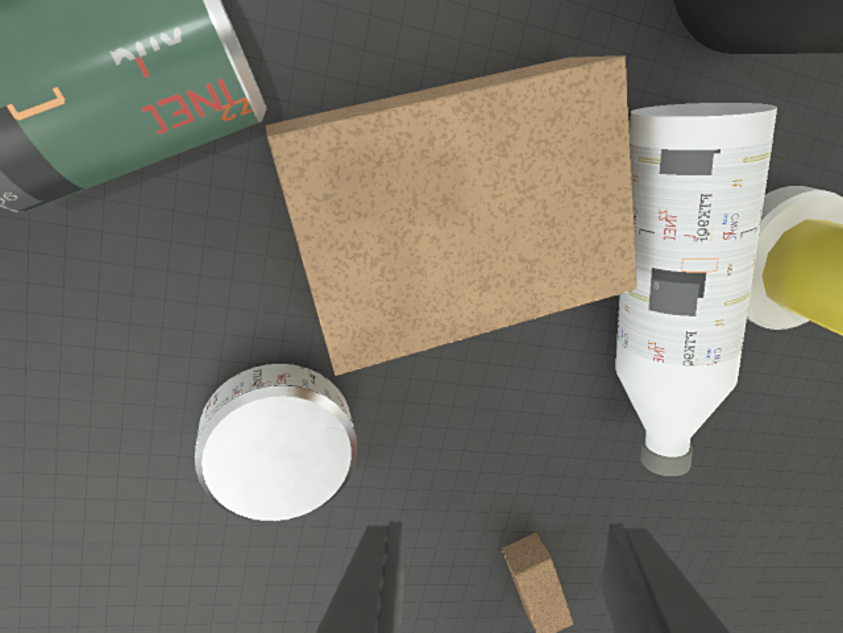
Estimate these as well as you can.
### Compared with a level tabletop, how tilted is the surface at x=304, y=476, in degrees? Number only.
0

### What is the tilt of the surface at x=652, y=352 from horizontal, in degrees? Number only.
57

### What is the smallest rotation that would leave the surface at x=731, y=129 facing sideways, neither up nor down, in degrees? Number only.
78

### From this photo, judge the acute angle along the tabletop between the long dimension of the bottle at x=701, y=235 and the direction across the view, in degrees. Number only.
86

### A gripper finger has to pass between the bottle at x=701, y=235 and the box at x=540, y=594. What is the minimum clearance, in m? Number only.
0.09

